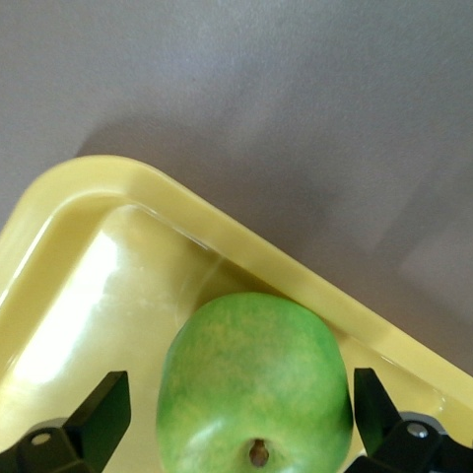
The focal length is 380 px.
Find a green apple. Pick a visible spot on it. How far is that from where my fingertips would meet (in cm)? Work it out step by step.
Where the fingertips would meet: at (242, 376), depth ≈ 16.4 cm
Green apple: at (246, 385), depth ≈ 12.6 cm
Ahead = object depth − fingertip depth = 12.6 − 16.4 = -3.8 cm
Right of the fingertips ≈ 0.4 cm
Down from the fingertips ≈ -1.1 cm
Distance = √(ahead² + right² + down²) = √((-3.8)² + 0.4² + (-1.1)²) = 4.0 cm
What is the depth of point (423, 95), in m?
0.165
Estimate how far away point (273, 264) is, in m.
0.150
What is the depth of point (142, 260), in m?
0.171
